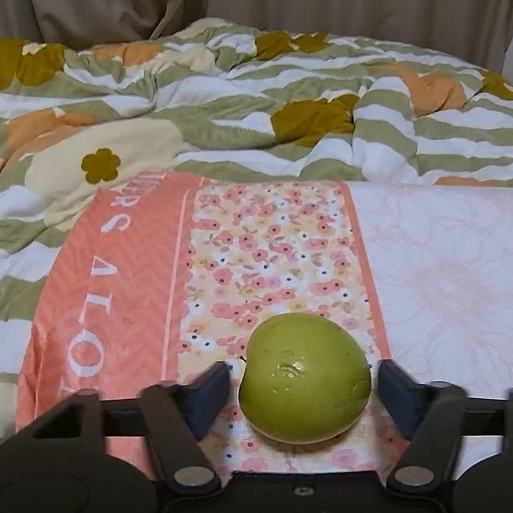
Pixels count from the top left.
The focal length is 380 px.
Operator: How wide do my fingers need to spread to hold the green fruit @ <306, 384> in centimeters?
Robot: Around 4.9 cm.
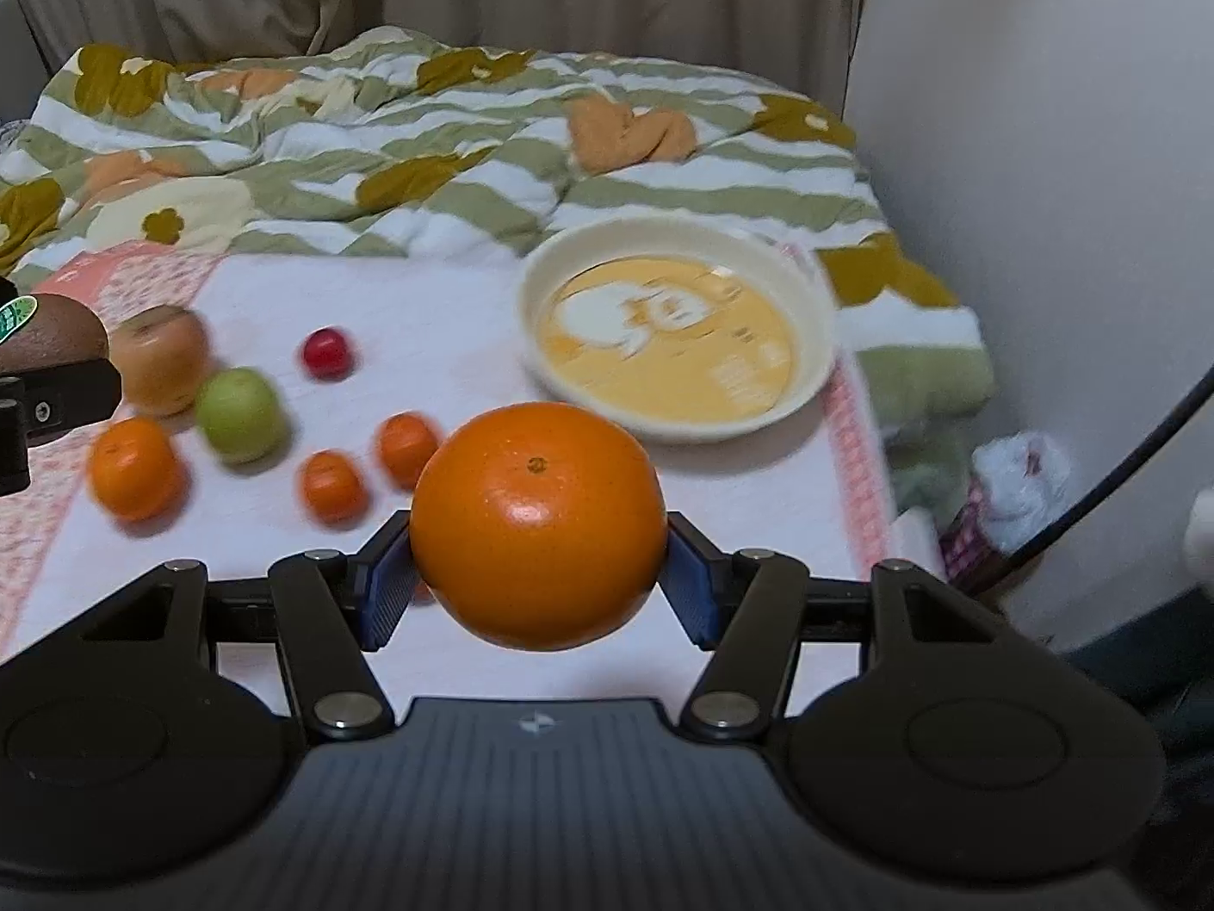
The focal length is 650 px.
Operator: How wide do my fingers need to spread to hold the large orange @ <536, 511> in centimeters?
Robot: Around 4.9 cm.
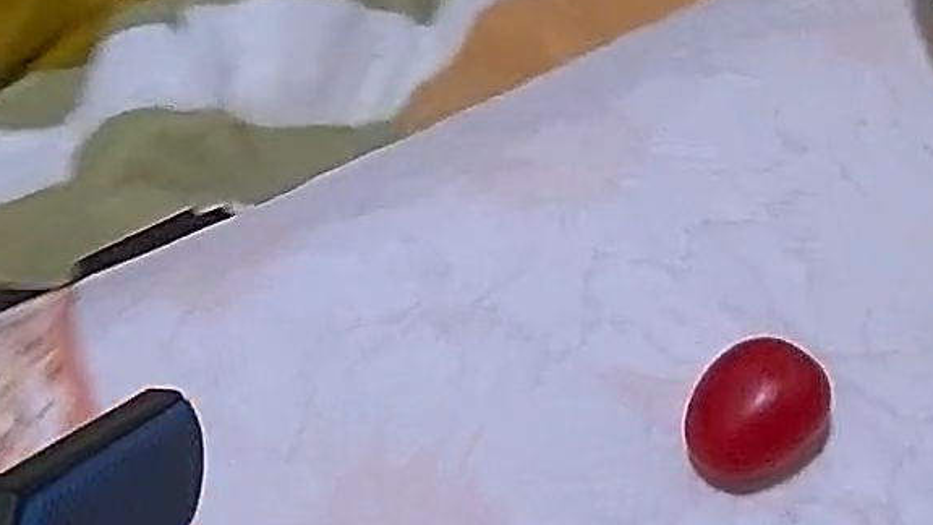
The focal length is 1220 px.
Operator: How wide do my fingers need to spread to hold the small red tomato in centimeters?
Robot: Around 3.6 cm.
